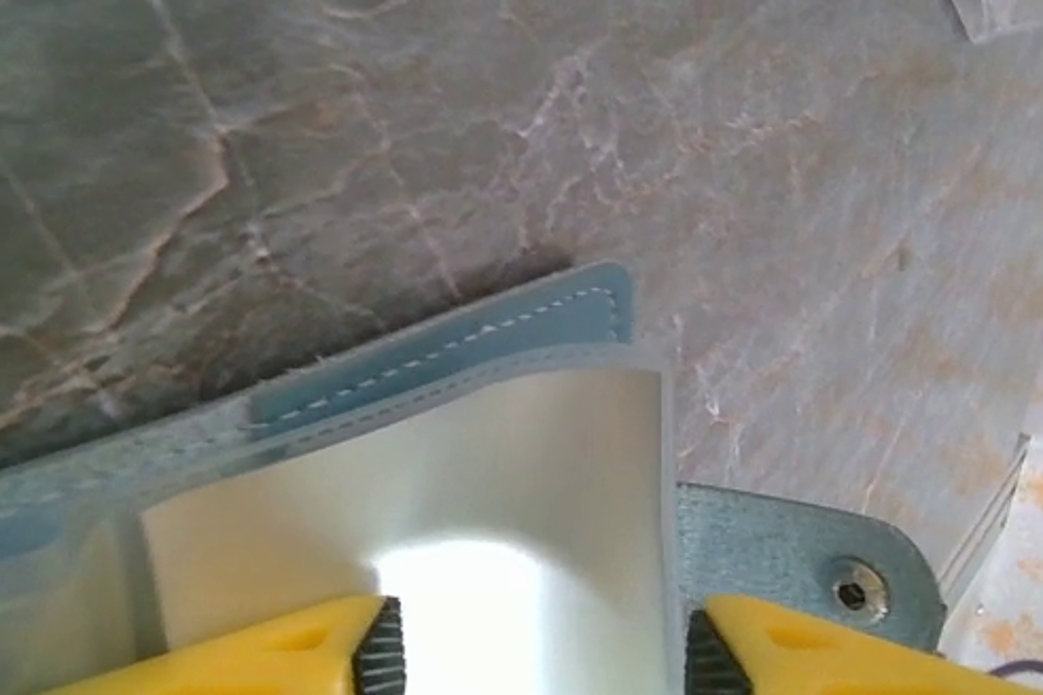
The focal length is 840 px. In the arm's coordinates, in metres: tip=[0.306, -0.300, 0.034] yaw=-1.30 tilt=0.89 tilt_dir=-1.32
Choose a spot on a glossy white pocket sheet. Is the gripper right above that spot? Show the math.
Glossy white pocket sheet: pixel (501, 492)
Going straight down, the gripper lands at: (463, 582)
Offset right in the picture ≈ 0.008 m
Offset up in the picture ≈ 0.009 m
Picture right, in the arm's axes = (cos(yaw), sin(yaw)) = (cos(-1.30), sin(-1.30)) = (0.267, -0.964)
Picture up, in the arm's axes = (-sin(yaw), cos(yaw)) = (0.964, 0.267)
Move = offset right × picture right + offset up × picture up = 0.008 × (0.267, -0.964) + 0.009 × (0.964, 0.267) = (0.011, -0.005) m
New position = tip + move = (0.306, -0.300) + (0.011, -0.005) = (0.317, -0.305) m
Distance to move = √(0.011² + (-0.005)²) = 0.012 m
Lined up (within 0.02 m)? 0.012 < 0.02, so yes
